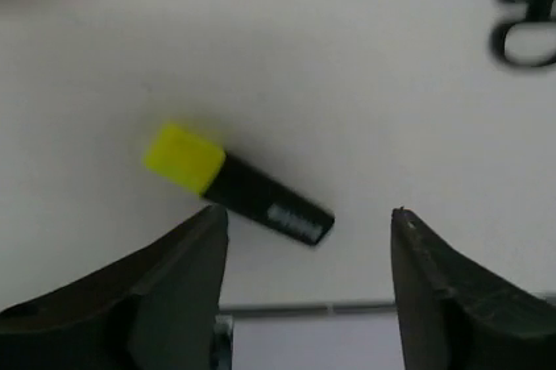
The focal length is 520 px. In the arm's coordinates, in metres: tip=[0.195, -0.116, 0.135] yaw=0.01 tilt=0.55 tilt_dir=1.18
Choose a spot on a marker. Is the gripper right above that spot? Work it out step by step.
Marker: pixel (182, 156)
Where the gripper would land: (261, 104)
Gap right in the image ~ -0.040 m
Gap up in the image ~ -0.020 m
Image right, in the arm's axes = (cos(yaw), sin(yaw)) = (cos(0.01), sin(0.01)) = (1.000, 0.010)
Image up, in the arm's axes = (-sin(yaw), cos(yaw)) = (-0.010, 1.000)
Move = gap right * image right + gap up * image up = -0.040 * (1.000, 0.010) + (-0.020) * (-0.010, 1.000) = (-0.040, -0.020) m
Target = tip + move = (0.195, -0.116) + (-0.040, -0.020) = (0.155, -0.136) m
Distance to move = sqrt((-0.040)**2 + (-0.020)**2) = 0.045 m
Lined up (within 0.02 m)? 0.045 >= 0.02, so no
